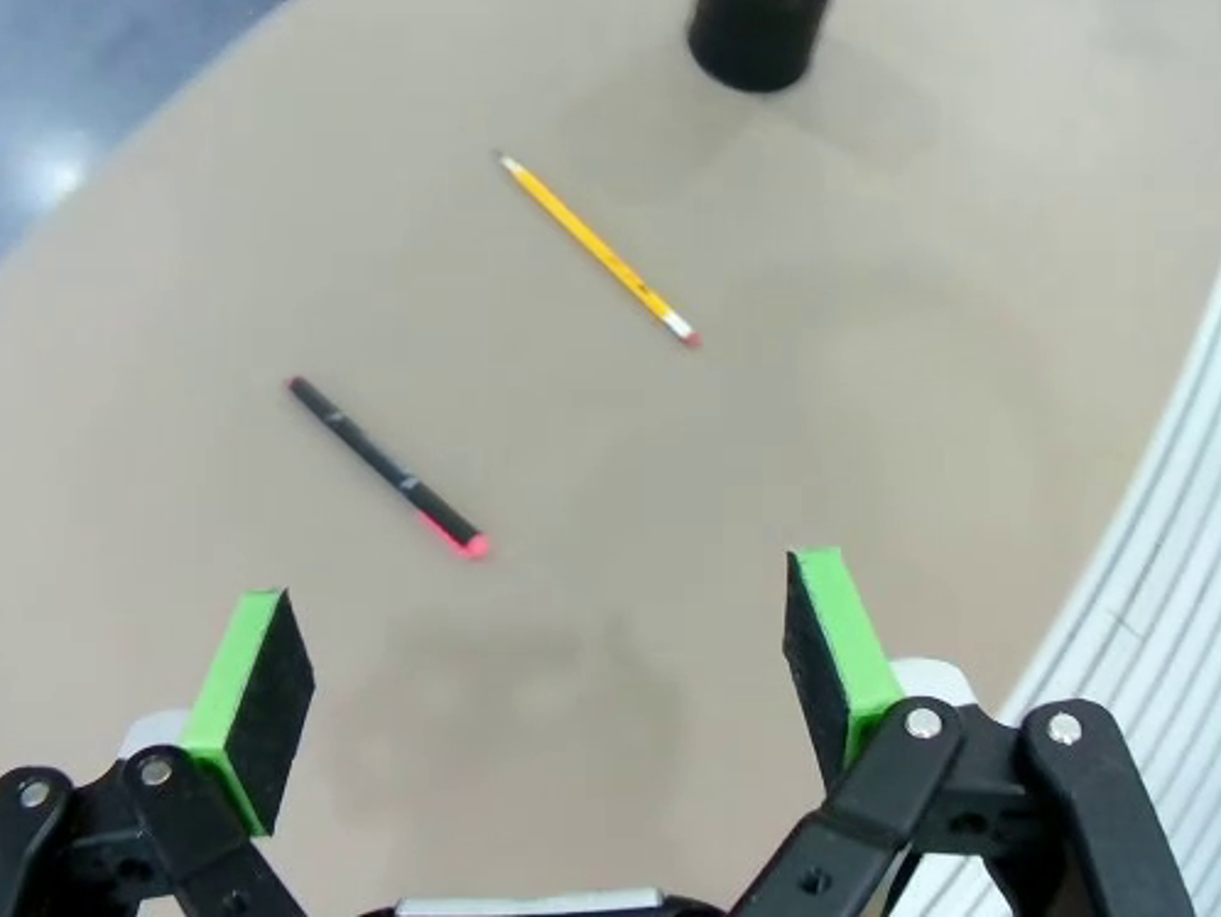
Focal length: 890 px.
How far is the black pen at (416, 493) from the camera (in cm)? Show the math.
Physical span ≈ 13.3 cm
Opposite edges: (299, 379), (482, 556)
Span in pixels = √((482 − 299)² + (556 − 379)²) = 255 px
Depth = focal length × physical span ÷ span in pixels = 890 × 13.3 ÷ 255 = 46.4 cm
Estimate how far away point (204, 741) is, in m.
0.103
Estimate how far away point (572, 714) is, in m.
0.404
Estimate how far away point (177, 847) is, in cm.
8.6
